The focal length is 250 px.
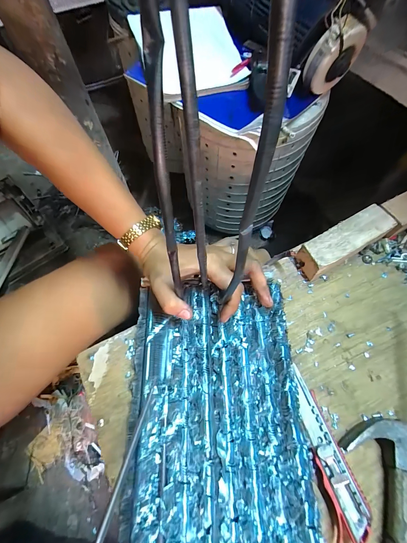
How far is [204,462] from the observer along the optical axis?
0.744ft

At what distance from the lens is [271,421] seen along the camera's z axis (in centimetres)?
23.5

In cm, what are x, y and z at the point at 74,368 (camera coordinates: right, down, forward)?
(-30.3, 22.8, 58.2)

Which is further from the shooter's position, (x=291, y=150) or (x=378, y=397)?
(x=291, y=150)

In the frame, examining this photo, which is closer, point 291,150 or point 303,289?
point 303,289

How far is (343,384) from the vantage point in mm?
265

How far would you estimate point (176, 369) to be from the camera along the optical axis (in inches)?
10.07

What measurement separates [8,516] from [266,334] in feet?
2.089

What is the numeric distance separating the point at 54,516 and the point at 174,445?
48.1 centimetres

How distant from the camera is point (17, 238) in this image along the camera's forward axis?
0.713m

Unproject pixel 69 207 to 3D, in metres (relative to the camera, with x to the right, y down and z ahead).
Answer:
(-0.427, -0.203, 0.788)

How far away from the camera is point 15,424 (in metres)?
0.543

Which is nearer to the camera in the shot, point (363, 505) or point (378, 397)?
point (363, 505)

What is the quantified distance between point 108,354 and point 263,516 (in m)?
0.210

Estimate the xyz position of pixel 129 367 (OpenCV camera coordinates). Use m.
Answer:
(-0.085, 0.110, 0.282)

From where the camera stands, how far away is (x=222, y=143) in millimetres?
417

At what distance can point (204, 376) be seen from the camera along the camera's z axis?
10.06 inches

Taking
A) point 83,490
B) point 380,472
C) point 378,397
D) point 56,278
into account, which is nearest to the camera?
point 380,472

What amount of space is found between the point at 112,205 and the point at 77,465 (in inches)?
21.64

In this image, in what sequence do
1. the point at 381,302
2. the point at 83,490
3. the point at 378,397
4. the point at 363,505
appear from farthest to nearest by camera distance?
the point at 83,490 > the point at 381,302 > the point at 378,397 > the point at 363,505

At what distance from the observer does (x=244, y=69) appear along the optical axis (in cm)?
39.6

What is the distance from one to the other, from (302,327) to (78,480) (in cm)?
55.4

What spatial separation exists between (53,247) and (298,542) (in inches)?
30.95
